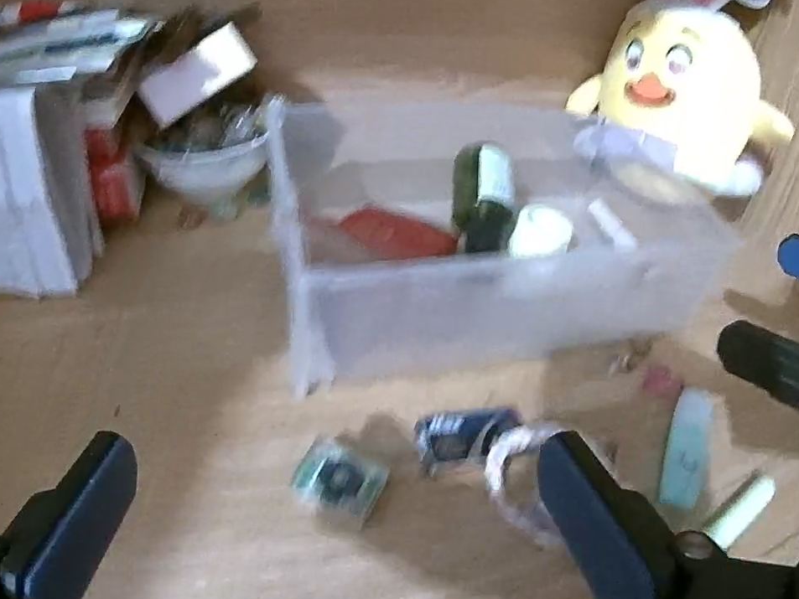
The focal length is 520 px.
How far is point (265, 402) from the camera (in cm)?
24.4
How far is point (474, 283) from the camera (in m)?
0.21
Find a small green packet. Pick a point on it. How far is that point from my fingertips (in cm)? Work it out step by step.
Where the fingertips would meet: at (336, 429), depth ≈ 13.1 cm
Small green packet: at (338, 484), depth ≈ 20.2 cm
Forward = object depth - fingertip depth = 20.2 - 13.1 = 7.1 cm
Right of the fingertips ≈ 0.0 cm
Down from the fingertips ≈ 4.3 cm
Total distance = √(forward² + right² + down²) = √(7.1² + 0.0² + 4.3²) = 8.3 cm
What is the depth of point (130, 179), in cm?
31.6
